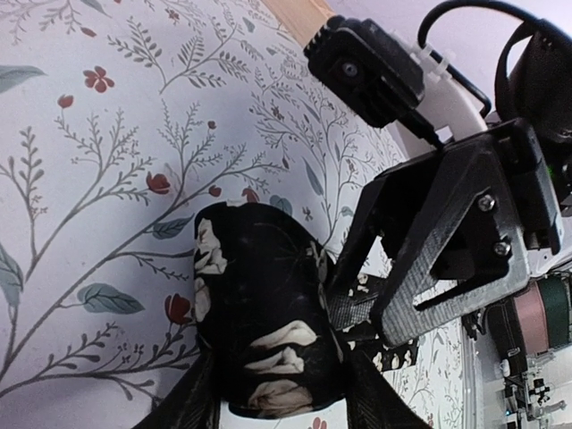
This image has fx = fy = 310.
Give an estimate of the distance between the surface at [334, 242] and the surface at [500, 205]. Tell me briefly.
Roughly 124 mm in a straight line.
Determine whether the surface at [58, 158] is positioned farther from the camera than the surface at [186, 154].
no
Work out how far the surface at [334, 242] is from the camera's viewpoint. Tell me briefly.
Its depth is about 210 mm.
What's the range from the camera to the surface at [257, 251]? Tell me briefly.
I'd estimate 92 mm.
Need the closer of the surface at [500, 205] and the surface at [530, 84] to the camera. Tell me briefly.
Closer: the surface at [500, 205]
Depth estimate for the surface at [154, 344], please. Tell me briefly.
Somewhere near 91 mm.
